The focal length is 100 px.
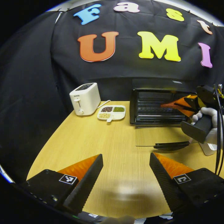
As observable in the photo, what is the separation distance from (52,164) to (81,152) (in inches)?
5.33

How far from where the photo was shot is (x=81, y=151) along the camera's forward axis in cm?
33.9

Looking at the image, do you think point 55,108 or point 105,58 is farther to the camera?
point 55,108

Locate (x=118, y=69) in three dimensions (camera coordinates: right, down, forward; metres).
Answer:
(0.038, -0.327, 0.623)

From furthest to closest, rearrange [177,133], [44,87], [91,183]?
1. [44,87]
2. [177,133]
3. [91,183]

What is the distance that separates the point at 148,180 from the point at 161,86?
0.388 meters

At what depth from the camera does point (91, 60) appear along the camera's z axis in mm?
613

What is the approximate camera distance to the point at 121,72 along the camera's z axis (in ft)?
2.067

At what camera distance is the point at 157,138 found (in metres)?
0.353

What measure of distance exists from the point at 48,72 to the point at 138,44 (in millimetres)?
686

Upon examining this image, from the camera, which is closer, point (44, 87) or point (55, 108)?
point (44, 87)

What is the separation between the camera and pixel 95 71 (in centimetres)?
64.4

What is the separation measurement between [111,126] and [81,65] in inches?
21.18

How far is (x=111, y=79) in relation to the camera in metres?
0.659

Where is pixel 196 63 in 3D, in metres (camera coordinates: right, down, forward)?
(0.643, -0.451, 0.476)

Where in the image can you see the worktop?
(103, 137)

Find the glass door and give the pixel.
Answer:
[158,137]

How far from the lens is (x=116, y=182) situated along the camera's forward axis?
0.218 metres

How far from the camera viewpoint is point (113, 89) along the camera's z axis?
2.274ft
